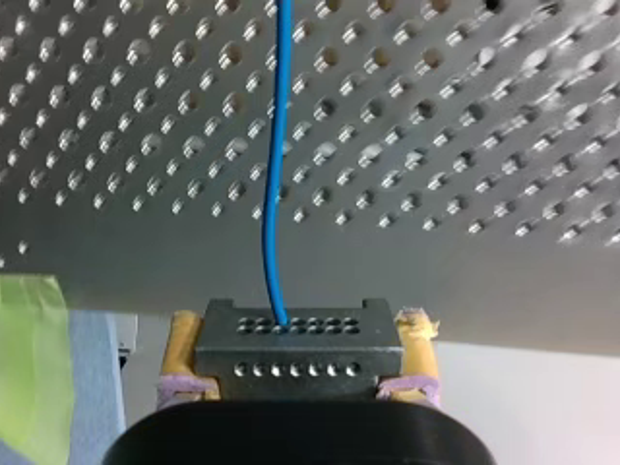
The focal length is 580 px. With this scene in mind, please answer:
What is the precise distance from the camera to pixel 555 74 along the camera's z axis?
0.746ft

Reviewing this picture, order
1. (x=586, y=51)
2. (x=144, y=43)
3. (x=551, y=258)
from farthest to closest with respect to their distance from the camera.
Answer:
(x=551, y=258), (x=144, y=43), (x=586, y=51)

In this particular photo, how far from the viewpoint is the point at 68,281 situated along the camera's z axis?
0.311 m

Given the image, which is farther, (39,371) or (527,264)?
(39,371)

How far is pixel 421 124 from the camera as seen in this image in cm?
24.4

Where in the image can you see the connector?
[297,355]

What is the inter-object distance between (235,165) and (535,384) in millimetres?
318

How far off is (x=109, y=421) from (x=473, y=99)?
0.296m

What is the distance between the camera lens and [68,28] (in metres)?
0.244

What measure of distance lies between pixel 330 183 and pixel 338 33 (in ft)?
0.209

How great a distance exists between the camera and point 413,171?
0.254m

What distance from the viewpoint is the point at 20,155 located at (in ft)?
0.908

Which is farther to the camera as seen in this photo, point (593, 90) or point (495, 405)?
point (495, 405)

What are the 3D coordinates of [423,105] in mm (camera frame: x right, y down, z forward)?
(46, -52, 242)

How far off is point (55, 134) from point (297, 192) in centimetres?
11.5

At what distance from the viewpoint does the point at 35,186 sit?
11.19 inches

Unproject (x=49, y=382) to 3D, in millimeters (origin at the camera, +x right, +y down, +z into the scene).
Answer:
(-150, 86, 330)

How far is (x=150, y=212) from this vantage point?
28.3 cm
